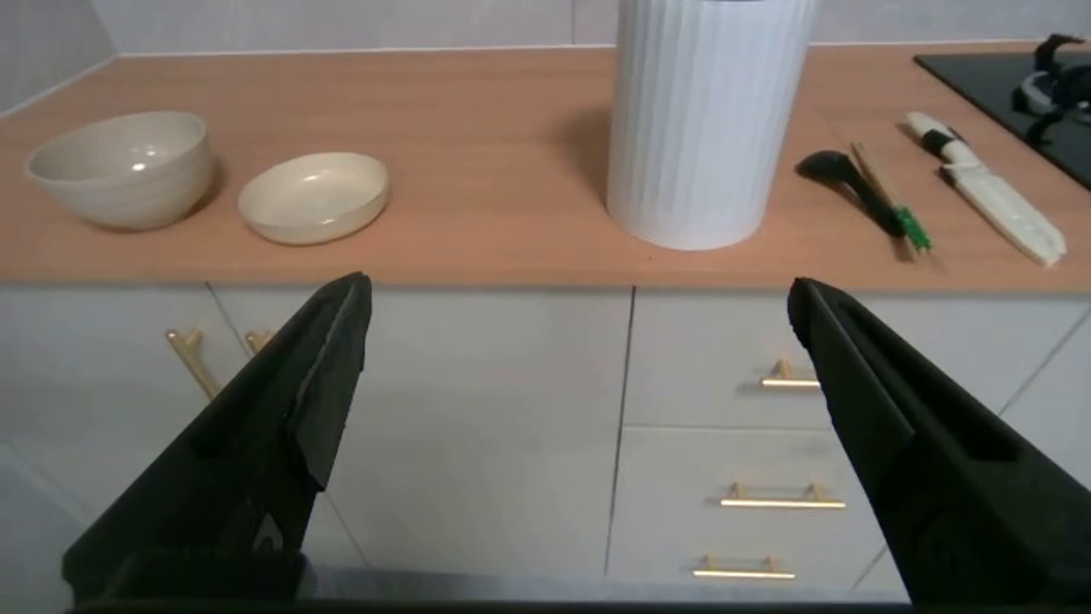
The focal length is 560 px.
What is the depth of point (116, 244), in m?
0.469
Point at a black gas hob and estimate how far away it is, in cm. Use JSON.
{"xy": [1023, 77], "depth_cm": 70.9}
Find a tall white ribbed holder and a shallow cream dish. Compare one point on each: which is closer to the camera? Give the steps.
Tall white ribbed holder: pixel (706, 111), depth ≈ 38.1 cm
Shallow cream dish: pixel (316, 195), depth ≈ 53.3 cm
Compare the depths: 38.1 < 53.3
Closer to the camera: tall white ribbed holder
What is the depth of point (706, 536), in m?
0.772
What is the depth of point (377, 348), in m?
0.531
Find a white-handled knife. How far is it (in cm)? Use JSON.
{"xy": [987, 181], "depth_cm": 49.7}
